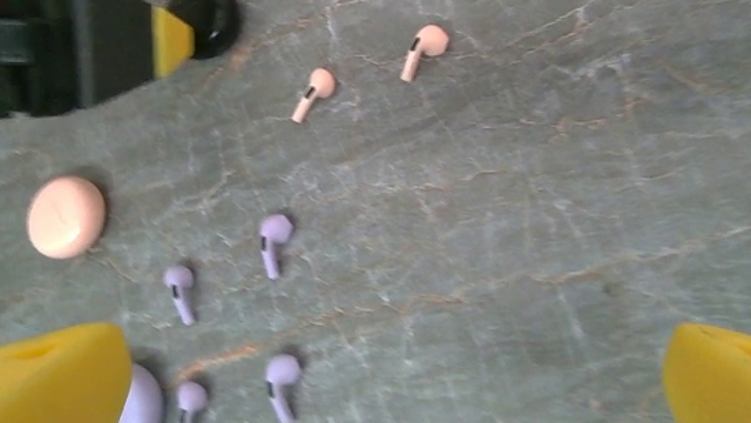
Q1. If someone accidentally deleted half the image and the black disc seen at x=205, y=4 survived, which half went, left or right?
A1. Right

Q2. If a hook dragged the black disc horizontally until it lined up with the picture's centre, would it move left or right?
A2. Right

